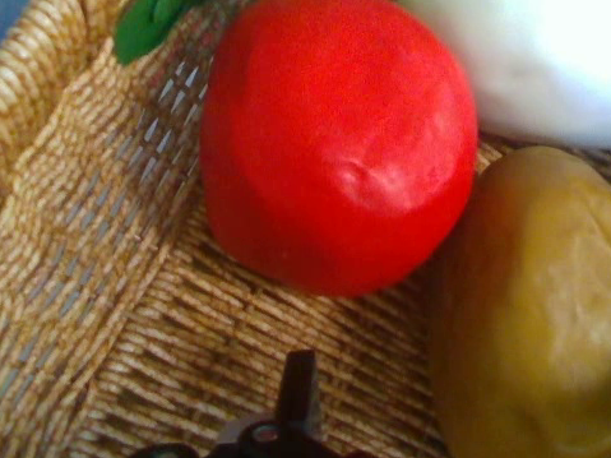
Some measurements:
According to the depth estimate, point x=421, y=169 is 17.3 cm from the camera.
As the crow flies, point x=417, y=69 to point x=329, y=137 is 2.9 cm.
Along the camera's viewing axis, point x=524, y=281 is 18.1 cm out.
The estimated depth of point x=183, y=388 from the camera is 20.9 cm.
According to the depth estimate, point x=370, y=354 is 22.4 cm from the camera.
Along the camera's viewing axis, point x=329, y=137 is 16.6 cm out.
